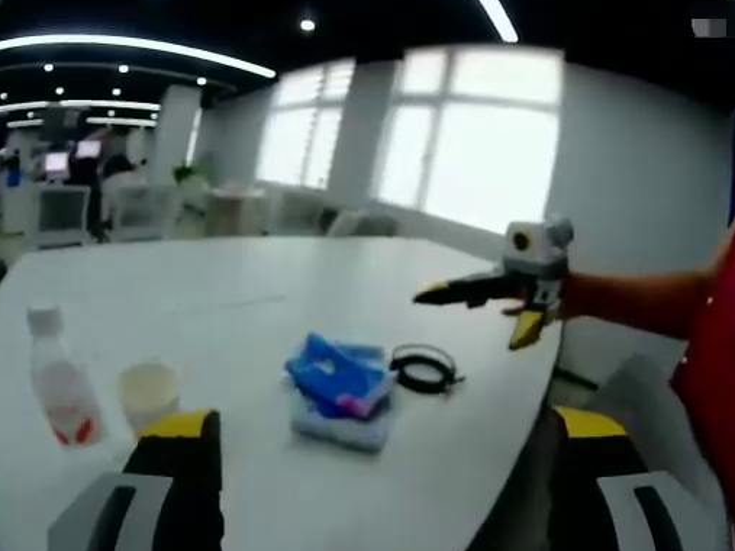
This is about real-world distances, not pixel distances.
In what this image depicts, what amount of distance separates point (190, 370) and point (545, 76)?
2.961 m

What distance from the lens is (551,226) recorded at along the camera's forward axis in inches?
11.93

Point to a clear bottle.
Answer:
[63, 382]

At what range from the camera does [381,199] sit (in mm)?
3060

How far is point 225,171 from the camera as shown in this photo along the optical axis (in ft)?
16.622

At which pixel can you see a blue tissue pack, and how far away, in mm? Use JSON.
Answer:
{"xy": [338, 367], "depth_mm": 392}

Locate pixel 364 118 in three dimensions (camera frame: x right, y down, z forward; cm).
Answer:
(-4.7, -173.5, 309.0)

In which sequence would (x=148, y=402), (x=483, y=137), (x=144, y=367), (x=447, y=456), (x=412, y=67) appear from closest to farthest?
(x=148, y=402)
(x=144, y=367)
(x=447, y=456)
(x=483, y=137)
(x=412, y=67)

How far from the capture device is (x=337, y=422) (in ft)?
1.091

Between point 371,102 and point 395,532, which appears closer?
point 395,532

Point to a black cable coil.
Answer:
[425,371]

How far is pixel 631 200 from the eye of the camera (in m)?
1.602

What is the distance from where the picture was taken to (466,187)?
2.509 metres

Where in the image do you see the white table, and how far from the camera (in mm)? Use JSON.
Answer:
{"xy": [270, 524], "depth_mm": 189}

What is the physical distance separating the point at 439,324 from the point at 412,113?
268.3 cm

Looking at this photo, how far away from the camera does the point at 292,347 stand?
1.625 ft

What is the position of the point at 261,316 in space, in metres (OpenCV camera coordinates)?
(-0.209, 0.080, 0.579)

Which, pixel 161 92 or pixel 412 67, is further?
pixel 161 92

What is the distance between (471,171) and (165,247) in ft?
7.791

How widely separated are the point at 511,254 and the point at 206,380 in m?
0.425

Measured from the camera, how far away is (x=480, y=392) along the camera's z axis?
1.486ft

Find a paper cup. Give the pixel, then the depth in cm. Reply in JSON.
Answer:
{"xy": [148, 393], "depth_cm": 20.7}
